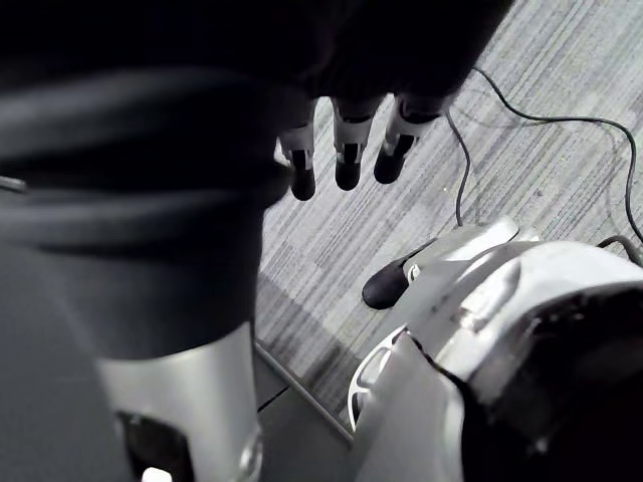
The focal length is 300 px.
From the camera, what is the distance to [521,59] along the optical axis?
1.875 feet

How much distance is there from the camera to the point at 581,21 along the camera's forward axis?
548mm

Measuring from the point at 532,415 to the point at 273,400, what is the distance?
0.330 m

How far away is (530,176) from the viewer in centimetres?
55.1

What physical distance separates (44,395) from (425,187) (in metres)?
0.607

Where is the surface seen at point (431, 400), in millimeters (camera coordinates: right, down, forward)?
(47, 60, 123)

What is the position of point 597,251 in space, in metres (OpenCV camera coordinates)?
(0.129, 0.000, 0.139)

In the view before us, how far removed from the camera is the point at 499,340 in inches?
4.79

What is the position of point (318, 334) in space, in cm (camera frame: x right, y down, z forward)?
(0.9, 17.5, 63.3)

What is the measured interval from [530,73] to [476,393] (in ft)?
2.237

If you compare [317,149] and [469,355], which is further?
[317,149]

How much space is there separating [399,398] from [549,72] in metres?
0.696

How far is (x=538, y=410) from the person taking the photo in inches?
4.11

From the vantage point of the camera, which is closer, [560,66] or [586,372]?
[586,372]

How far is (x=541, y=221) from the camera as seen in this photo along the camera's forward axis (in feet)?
1.778

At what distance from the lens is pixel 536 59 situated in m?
0.565

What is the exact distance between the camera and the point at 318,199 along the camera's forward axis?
0.660 metres

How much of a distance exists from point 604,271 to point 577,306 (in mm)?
26

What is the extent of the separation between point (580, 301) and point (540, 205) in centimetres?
53.5

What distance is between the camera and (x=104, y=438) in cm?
19.9

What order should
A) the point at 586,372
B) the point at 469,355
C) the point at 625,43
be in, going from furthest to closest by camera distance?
the point at 625,43
the point at 469,355
the point at 586,372

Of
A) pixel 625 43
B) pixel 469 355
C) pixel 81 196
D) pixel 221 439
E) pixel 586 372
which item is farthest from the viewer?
pixel 625 43

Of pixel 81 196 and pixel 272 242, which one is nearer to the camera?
pixel 81 196
